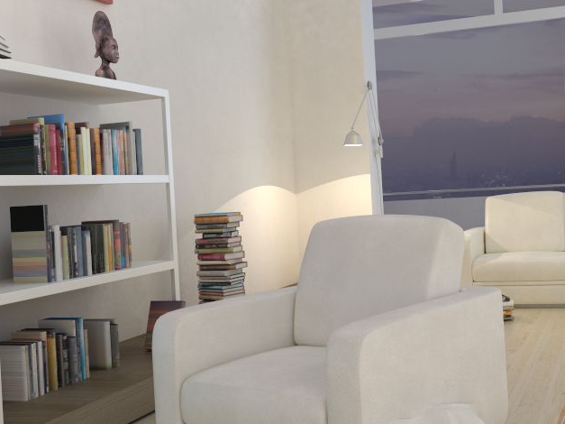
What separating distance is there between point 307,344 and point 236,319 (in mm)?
318

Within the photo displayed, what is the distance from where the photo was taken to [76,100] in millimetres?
4352

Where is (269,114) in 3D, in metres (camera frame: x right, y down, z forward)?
(-0.10, -0.82, 6.74)

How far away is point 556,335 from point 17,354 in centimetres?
309

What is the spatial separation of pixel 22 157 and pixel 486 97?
39.6 ft

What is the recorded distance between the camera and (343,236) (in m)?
3.03

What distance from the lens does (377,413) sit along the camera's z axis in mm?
2223

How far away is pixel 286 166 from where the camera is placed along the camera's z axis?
7012 mm

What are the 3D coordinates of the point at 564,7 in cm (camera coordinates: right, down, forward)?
(313, -227, 859)

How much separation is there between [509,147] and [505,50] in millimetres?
1816

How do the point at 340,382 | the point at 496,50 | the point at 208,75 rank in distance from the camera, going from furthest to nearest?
the point at 496,50 > the point at 208,75 > the point at 340,382

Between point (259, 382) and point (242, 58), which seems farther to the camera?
point (242, 58)

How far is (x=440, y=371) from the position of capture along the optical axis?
96.9 inches

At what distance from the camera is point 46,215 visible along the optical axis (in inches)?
141

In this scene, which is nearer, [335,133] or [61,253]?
[61,253]

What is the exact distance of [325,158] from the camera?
7052 mm

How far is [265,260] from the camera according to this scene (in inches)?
258

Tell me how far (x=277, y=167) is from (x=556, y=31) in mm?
10070

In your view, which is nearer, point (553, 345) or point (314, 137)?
point (553, 345)

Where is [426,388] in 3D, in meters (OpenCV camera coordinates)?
(0.44, 0.53, 2.40)

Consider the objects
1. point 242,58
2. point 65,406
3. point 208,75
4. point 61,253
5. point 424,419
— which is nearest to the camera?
point 424,419

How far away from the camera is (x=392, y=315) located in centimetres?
239

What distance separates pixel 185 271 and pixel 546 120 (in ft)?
36.6
